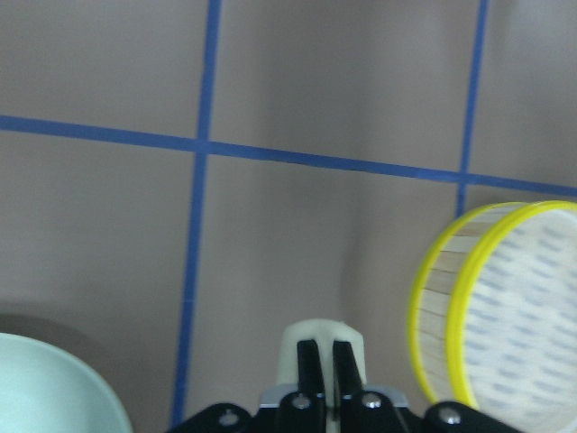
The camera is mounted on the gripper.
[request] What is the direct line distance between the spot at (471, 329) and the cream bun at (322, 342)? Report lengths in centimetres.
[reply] 25.2 centimeters
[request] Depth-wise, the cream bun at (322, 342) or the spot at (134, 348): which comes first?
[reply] the cream bun at (322, 342)
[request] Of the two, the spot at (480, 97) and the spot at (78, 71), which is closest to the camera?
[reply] the spot at (78, 71)
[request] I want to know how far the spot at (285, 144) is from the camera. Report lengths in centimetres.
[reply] 33.7 centimeters
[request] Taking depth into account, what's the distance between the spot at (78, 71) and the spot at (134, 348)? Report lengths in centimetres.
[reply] 20.0 centimeters
